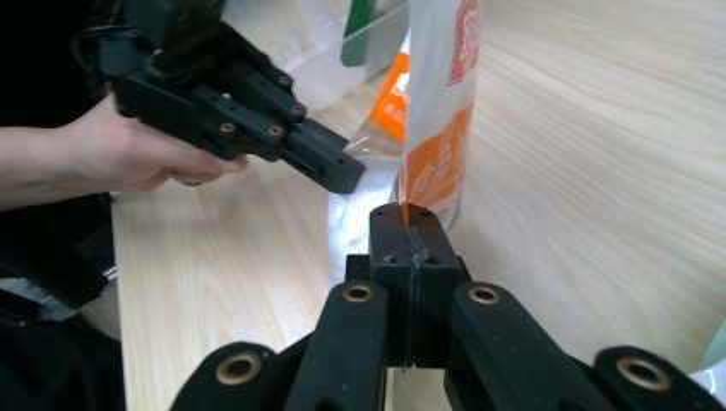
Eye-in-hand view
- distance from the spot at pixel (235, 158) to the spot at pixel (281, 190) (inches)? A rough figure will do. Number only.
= 4
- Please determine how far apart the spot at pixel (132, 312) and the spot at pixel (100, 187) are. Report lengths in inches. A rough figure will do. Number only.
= 4
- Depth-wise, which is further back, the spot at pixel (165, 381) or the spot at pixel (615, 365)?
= spot at pixel (165, 381)
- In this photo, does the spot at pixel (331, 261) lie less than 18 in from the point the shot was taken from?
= yes
